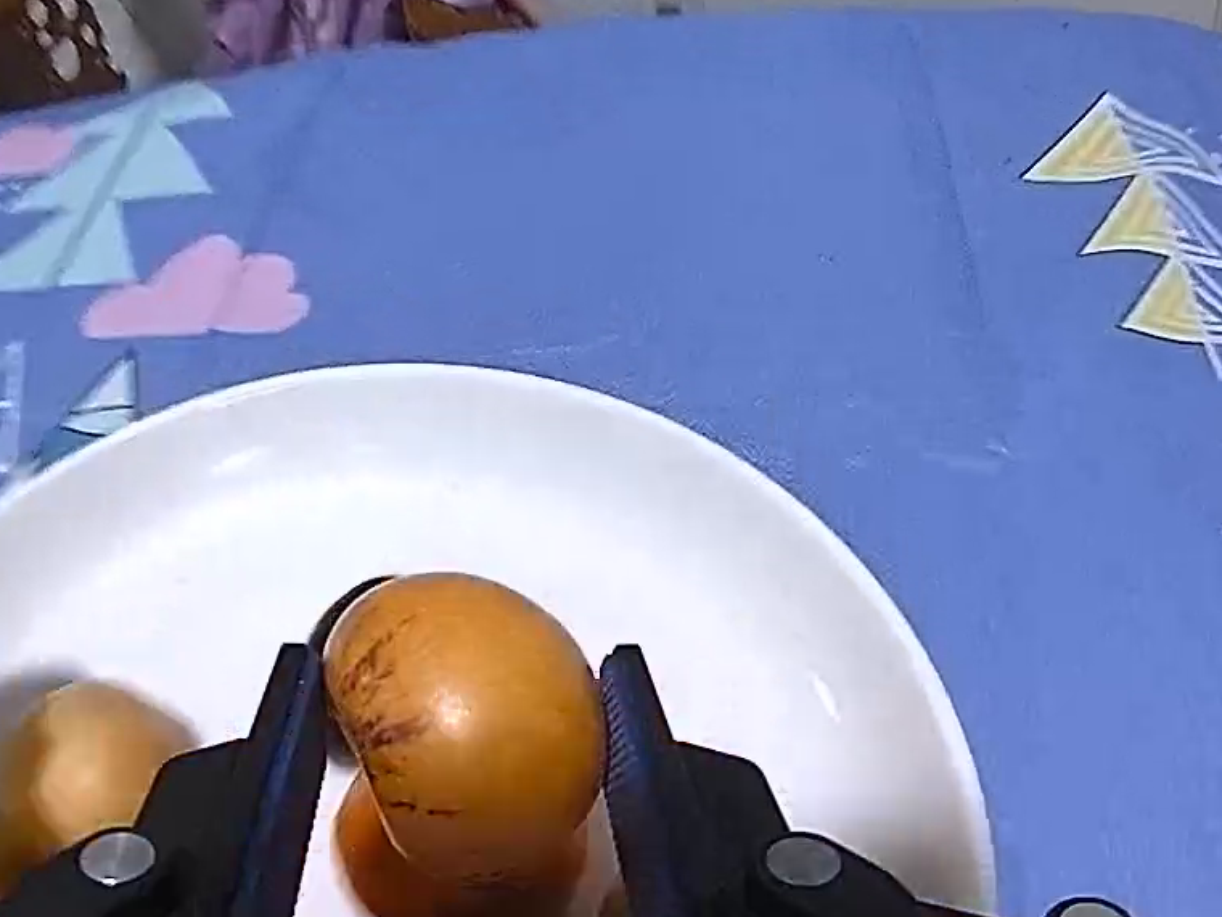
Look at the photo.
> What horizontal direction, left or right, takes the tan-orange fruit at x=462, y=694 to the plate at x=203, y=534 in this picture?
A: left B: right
A
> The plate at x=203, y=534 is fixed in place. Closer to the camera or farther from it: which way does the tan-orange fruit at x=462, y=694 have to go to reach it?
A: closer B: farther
B
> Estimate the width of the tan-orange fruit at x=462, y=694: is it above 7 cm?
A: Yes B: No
B
